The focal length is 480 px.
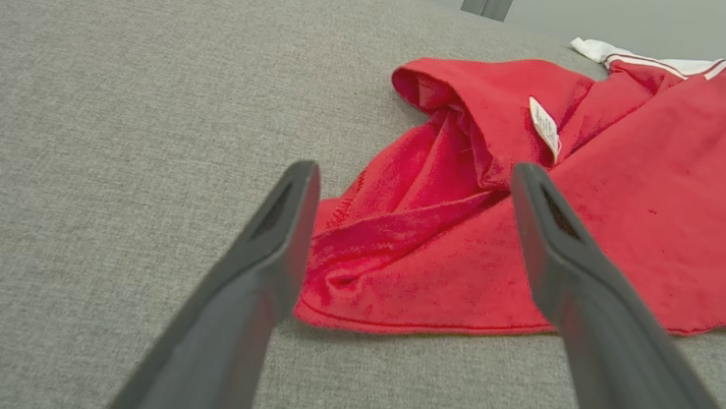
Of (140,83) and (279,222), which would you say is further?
(140,83)

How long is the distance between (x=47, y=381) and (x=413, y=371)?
4.61 inches

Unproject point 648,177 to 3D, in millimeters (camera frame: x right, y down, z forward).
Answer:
(172, -16, 273)

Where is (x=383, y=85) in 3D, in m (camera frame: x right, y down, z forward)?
(0.013, -0.074, 0.287)

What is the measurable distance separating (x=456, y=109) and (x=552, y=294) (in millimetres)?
171

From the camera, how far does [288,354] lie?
0.17 meters

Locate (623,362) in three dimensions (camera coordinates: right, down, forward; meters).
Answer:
(0.035, 0.021, 0.063)

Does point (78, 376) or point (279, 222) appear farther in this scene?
point (78, 376)

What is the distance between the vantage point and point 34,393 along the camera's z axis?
15.3 centimetres

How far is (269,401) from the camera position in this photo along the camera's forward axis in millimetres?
165

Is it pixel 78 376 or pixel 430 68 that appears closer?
pixel 78 376

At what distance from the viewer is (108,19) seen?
0.28 meters

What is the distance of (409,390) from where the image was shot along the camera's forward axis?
6.92 inches

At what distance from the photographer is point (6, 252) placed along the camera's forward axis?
0.575 feet

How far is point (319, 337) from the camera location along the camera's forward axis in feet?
0.59

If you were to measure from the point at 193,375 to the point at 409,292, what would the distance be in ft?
0.41

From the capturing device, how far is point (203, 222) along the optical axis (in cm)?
19.8

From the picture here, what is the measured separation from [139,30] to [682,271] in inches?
12.66

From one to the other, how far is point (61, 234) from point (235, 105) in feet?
0.32

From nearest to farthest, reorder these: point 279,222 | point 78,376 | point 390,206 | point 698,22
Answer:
point 279,222, point 78,376, point 390,206, point 698,22

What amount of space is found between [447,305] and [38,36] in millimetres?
249

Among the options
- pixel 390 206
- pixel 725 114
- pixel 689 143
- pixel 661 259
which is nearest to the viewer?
pixel 390 206

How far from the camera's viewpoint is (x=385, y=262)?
0.19 meters
